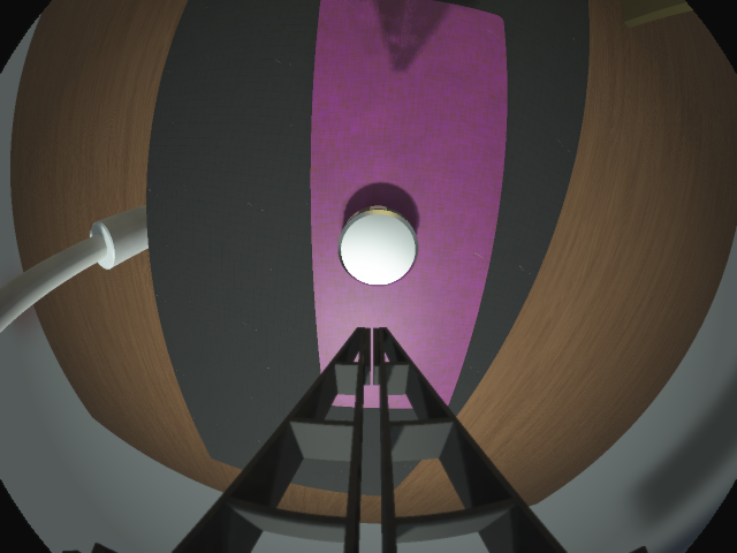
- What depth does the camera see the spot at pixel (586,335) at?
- Estimated at 1248mm.
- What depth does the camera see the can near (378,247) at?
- Estimated at 266mm.
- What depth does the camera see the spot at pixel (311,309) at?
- Estimated at 342mm.
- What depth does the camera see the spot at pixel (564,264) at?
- Estimated at 1062mm.
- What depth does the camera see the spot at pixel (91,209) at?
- Estimated at 963mm.
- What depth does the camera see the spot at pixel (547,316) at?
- Estimated at 1184mm.
